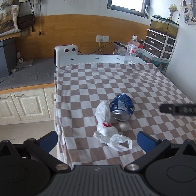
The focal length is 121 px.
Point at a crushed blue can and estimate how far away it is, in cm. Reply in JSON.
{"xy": [122, 107], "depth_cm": 36.7}
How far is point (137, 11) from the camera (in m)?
1.212
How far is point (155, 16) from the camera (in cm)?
98.8
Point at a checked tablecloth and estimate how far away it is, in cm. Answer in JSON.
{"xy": [129, 83], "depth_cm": 58.6}
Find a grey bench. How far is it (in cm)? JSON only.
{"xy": [17, 77], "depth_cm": 92.7}
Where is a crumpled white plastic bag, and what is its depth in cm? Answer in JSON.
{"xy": [107, 126], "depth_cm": 32.3}
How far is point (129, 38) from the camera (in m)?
1.400
